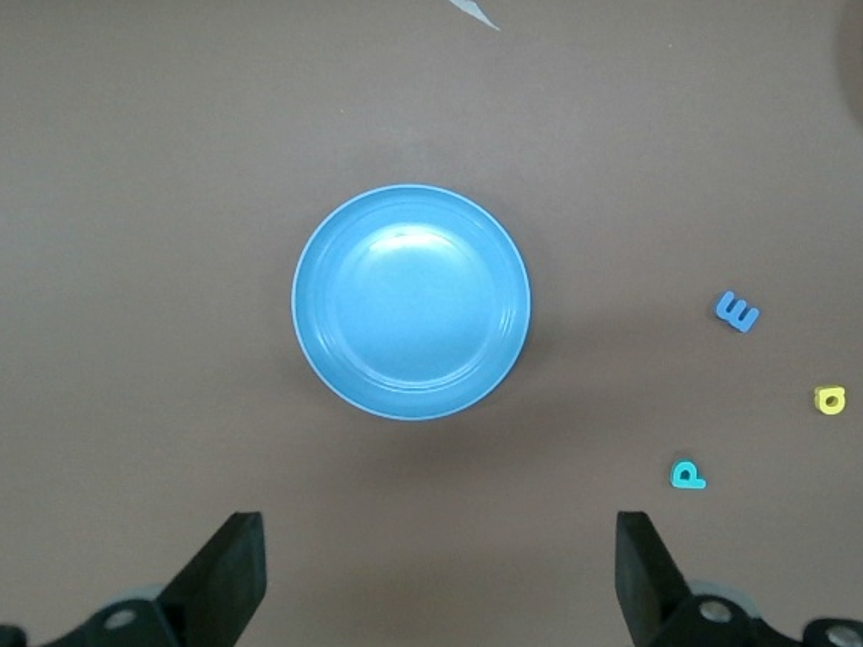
Check the distance from my fingertips to the empty blue plate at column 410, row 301. Answer in cm. Just the number. 35.6
